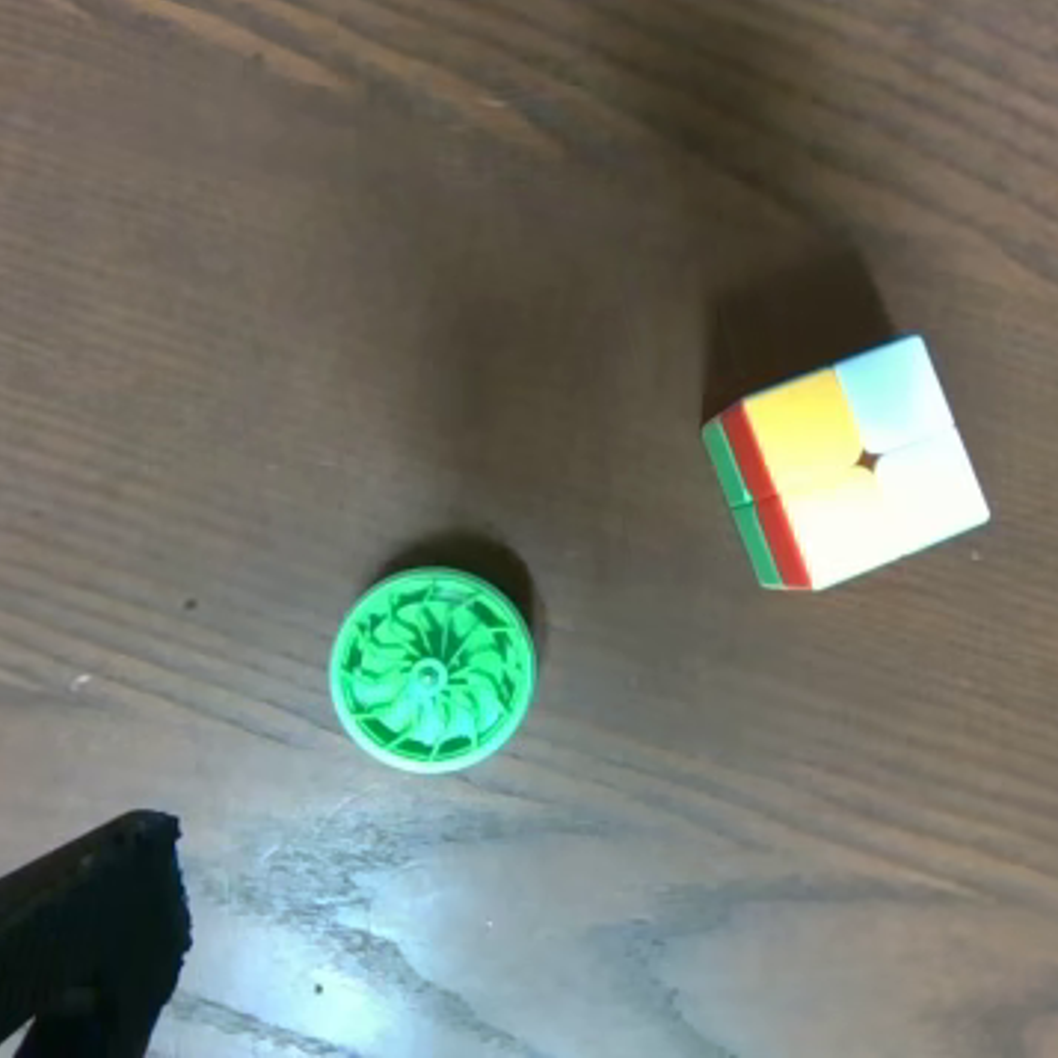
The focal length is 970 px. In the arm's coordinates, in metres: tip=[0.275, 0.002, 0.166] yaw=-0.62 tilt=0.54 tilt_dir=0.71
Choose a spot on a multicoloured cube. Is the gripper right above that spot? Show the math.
Multicoloured cube: at (837, 448)
Spot straight below the gripper: (536, 689)
Offset right in the picture ≈ 0.068 m
Offset up in the picture ≈ 0.062 m
Picture right, in the arm's axes = (cos(yaw), sin(yaw)) = (cos(-0.62), sin(-0.62)) = (0.814, -0.581)
Picture up, in the arm's axes = (-sin(yaw), cos(yaw)) = (0.581, 0.814)
Move = offset right × picture right + offset up × picture up = 0.068 × (0.814, -0.581) + 0.062 × (0.581, 0.814) = (0.091, 0.011) m
Target = tip + move = (0.275, 0.002) + (0.091, 0.011) = (0.366, 0.013) m
Distance to move = √(0.091² + 0.011²) = 0.092 m
Lined up (within 0.02 m)? 0.092 ≥ 0.02, so no
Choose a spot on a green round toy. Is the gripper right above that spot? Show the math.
Green round toy: at (434, 653)
Spot straight below the gripper: (536, 689)
Offset right in the picture ≈ -0.027 m
Offset up in the picture ≈ 0.012 m
Picture right, in the arm's axes = (cos(yaw), sin(yaw)) = (cos(-0.62), sin(-0.62)) = (0.814, -0.581)
Picture up, in the arm's axes = (-sin(yaw), cos(yaw)) = (0.581, 0.814)
Move = offset right × picture right + offset up × picture up = -0.027 × (0.814, -0.581) + 0.012 × (0.581, 0.814) = (-0.015, 0.025) m
Target = tip + move = (0.275, 0.002) + (-0.015, 0.025) = (0.260, 0.027) m
Distance to move = √((-0.015)² + 0.025²) = 0.029 m
Lined up (within 0.02 m)? 0.029 ≥ 0.02, so no
